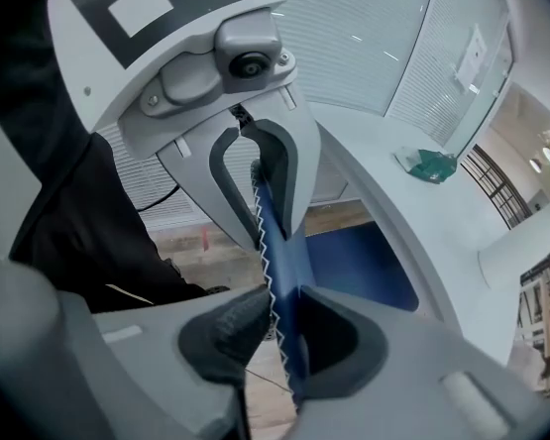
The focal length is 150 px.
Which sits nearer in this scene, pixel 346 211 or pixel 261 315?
pixel 261 315

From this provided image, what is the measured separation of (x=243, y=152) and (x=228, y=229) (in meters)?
0.656

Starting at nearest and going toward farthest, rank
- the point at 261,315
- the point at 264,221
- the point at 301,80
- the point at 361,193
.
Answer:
the point at 261,315, the point at 264,221, the point at 361,193, the point at 301,80

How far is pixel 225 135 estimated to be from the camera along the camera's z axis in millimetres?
95

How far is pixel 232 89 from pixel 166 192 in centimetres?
86.9

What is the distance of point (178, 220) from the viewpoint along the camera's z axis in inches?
38.10

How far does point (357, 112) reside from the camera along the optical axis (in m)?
0.523

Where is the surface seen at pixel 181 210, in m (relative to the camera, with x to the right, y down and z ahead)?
(-0.608, -0.056, 0.898)

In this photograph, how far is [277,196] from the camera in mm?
131

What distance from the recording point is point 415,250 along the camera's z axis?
173 mm

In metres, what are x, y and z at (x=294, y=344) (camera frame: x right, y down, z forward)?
(0.010, 0.073, 0.073)

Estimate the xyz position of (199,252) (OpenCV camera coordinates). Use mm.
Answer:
(-499, 215, 936)

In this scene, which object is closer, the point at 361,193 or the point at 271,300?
the point at 271,300

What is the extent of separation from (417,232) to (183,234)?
3.906ft

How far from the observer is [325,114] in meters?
0.424

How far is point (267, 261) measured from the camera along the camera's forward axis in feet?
0.347

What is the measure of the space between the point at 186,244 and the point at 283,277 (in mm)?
1058

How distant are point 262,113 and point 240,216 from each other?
8.0cm

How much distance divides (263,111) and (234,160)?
67.0cm

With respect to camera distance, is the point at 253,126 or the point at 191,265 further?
the point at 191,265

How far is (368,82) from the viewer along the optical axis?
0.452 metres

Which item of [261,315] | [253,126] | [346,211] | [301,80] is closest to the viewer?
[261,315]

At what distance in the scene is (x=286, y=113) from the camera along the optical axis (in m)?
0.095
